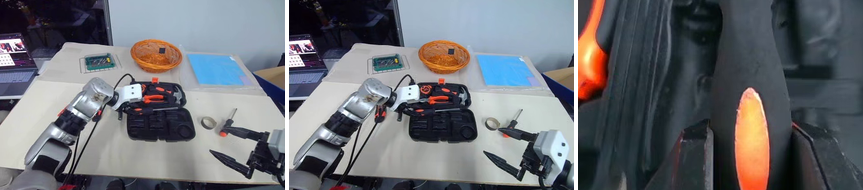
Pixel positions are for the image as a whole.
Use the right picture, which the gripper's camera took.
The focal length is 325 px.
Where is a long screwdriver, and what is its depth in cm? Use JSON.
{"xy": [748, 103], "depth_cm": 8.0}
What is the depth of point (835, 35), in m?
0.153
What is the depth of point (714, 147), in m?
0.081
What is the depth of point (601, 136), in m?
0.143
